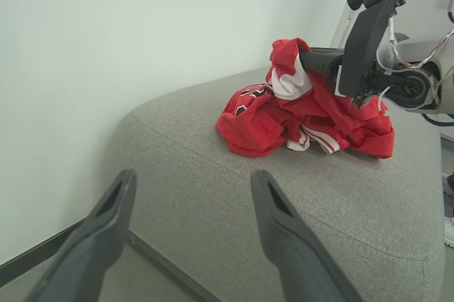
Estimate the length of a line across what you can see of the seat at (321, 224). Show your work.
Actual size ≈ 53.9 cm
Opposite edges: (103, 156), (445, 264)
Size in pixels = √((445 − 103)² + (264 − 156)²) = 359 px
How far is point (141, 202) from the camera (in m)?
0.499
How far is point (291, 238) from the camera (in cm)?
9.2
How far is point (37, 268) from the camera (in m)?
0.564
